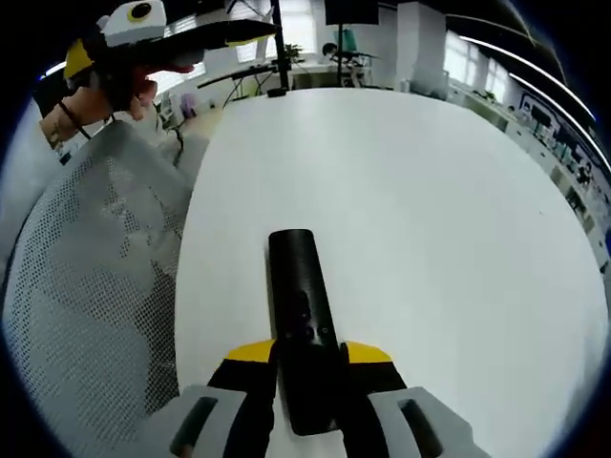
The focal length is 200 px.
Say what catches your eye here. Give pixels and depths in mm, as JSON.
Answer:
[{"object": "slim black plastic remote control", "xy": [301, 305], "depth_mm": 127}, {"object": "white worktop", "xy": [431, 210], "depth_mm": 208}]

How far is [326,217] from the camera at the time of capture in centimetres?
20.9

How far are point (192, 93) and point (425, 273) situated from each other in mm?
4158

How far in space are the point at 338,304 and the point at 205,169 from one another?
0.923 feet

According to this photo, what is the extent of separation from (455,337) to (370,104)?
1.787 feet

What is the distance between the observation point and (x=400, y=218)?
0.20m

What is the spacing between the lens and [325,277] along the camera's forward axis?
0.557 feet

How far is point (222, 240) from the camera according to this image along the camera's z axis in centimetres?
19.8

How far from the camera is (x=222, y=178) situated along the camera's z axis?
26.0 centimetres

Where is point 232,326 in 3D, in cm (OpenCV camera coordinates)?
(-6.1, 7.0, 14.9)

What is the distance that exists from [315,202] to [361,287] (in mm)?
107

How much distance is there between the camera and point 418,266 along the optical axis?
0.17 m

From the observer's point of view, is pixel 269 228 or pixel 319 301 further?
pixel 269 228

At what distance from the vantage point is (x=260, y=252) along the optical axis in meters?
0.19

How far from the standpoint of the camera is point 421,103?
0.48m

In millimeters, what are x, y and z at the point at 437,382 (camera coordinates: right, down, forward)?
(107, 114, 109)

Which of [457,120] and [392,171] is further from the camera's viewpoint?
[457,120]
